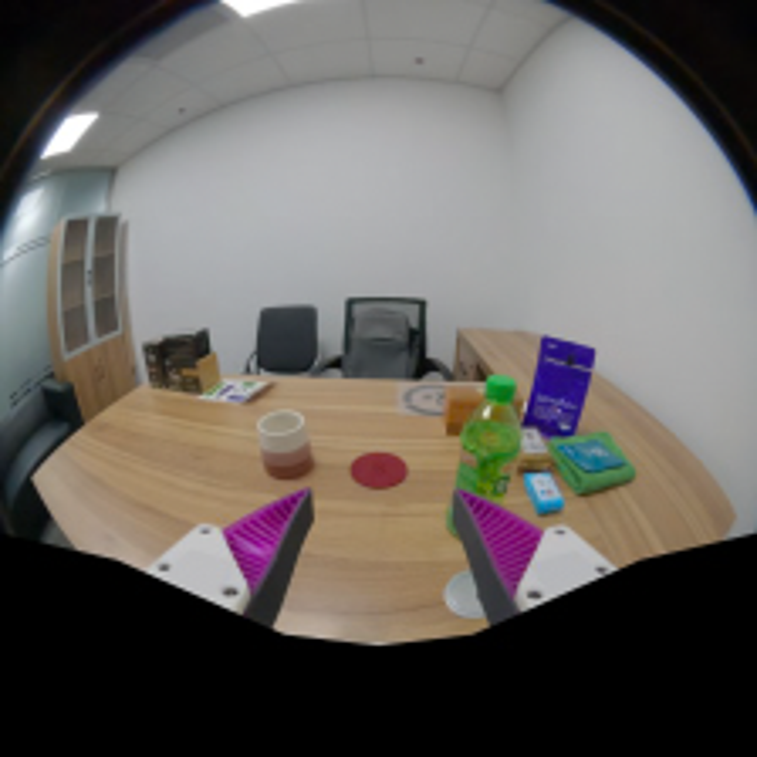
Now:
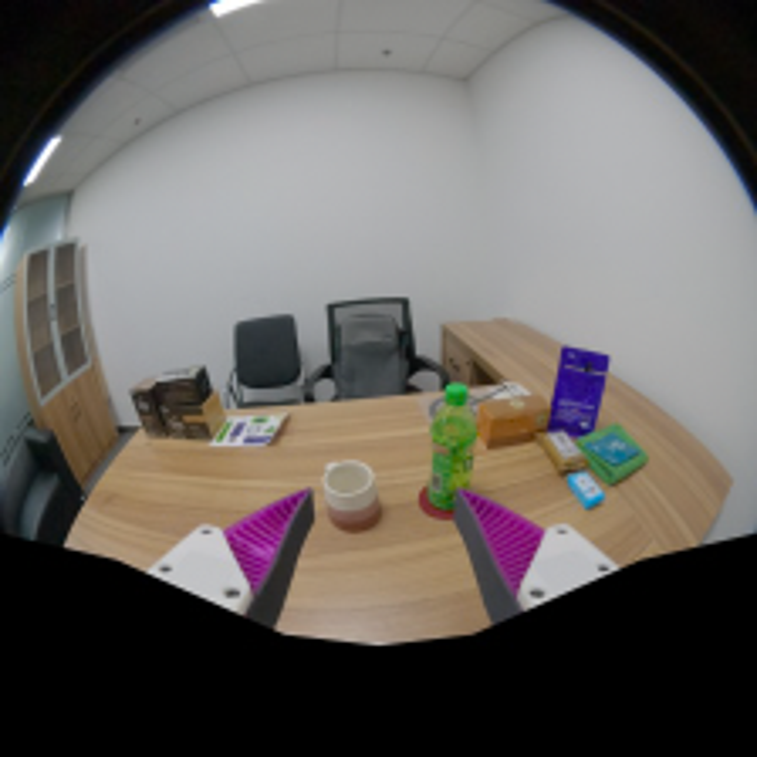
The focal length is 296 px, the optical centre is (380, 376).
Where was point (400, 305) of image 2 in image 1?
[417, 306]
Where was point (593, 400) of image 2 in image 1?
[575, 399]
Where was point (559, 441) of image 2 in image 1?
[526, 436]
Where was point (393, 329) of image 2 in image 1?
[405, 327]
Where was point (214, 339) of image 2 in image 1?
[241, 322]
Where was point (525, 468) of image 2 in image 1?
hidden
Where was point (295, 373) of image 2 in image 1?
[310, 361]
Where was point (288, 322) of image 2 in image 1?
[310, 313]
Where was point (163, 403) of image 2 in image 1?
[167, 357]
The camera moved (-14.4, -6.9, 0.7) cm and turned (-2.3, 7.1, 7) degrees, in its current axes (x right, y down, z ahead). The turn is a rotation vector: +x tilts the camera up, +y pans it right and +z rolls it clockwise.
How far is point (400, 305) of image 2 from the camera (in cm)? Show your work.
Same point in image 1: (417, 306)
Lens distortion: small
Corrected for the turn = (417, 306) rotated by (2.3, -7.1, -7) degrees = (371, 292)
Parallax in x = 371 − 400 = -29 px
Pixels from centre = 371 − 380 = -9 px
Depth = (focal length × move right − pixels from centre × move ahead) / parallax = (296 × (-14.4) − (-9) × 0.7) / (-29) = (-4262.4 − (-6.3)) / (-29) = -4256.1 / (-29) = 146.8 cm
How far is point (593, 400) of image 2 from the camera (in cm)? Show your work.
Same point in image 1: (575, 399)
Lens distortion: too large to triangulate
Depth by eye ≈ 50.5 cm
